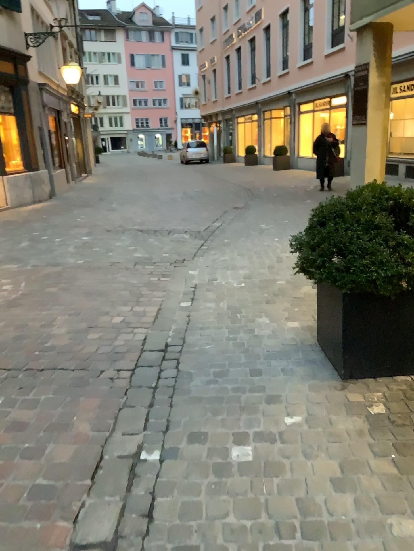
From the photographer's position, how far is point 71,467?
6.32 ft

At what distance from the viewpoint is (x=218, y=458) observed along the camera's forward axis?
194 cm

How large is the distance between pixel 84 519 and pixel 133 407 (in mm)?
740

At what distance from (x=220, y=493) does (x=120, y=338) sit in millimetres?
1646

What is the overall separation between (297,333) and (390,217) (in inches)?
44.8

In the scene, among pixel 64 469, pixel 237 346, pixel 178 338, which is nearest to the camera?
pixel 64 469

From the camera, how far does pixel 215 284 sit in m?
4.32

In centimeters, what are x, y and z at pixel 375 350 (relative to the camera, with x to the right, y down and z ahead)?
(91, 44, 248)

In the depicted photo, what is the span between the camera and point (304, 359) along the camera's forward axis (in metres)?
2.77

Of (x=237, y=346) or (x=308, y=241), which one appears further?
(x=237, y=346)

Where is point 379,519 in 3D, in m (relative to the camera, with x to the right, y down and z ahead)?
(0.60, 0.87, 1.60)

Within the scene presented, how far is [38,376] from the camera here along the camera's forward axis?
2693mm

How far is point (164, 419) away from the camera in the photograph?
226cm

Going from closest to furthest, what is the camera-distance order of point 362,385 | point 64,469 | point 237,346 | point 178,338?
point 64,469
point 362,385
point 237,346
point 178,338

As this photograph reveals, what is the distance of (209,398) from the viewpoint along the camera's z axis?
7.94ft

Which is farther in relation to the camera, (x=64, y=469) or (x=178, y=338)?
(x=178, y=338)

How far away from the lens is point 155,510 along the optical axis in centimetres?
170

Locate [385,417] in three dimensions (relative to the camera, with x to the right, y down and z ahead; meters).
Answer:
(0.84, 0.69, 2.14)

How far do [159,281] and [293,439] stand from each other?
2.63 m

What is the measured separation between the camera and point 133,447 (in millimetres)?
2053

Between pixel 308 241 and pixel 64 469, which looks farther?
pixel 308 241

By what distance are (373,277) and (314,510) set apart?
1.08m

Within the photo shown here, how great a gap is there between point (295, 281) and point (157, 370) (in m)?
1.89
